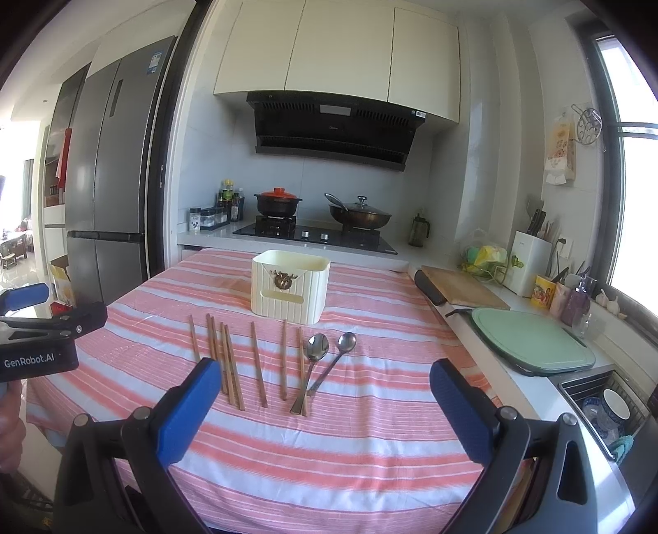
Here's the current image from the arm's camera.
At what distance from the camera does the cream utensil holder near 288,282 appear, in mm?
Around 516 millimetres.
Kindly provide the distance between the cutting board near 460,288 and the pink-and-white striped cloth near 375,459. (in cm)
Around 59.9 centimetres.
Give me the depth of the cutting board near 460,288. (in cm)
Around 69.1 centimetres.
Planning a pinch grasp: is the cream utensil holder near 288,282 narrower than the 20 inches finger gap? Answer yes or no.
Yes.
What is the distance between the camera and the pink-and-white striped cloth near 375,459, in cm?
Around 24.9 centimetres.
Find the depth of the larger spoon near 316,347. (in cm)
Around 44.7 centimetres.
